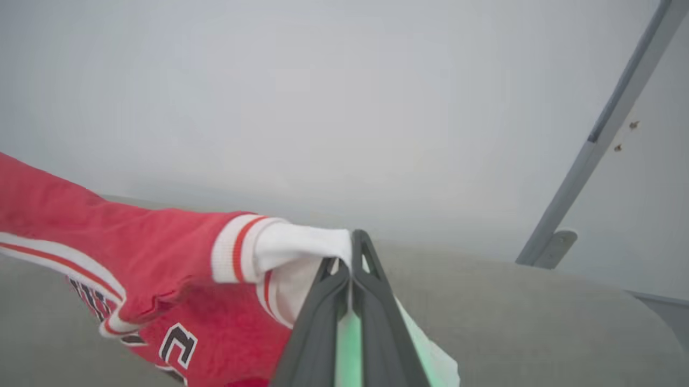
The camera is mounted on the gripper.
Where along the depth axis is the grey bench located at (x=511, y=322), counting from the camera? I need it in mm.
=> 296
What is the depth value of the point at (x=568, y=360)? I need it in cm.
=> 26.0
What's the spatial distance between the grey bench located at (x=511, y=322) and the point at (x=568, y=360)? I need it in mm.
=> 60
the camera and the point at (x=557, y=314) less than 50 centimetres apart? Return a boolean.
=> True
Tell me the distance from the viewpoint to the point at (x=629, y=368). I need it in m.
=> 0.250
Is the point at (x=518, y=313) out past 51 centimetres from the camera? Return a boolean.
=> False
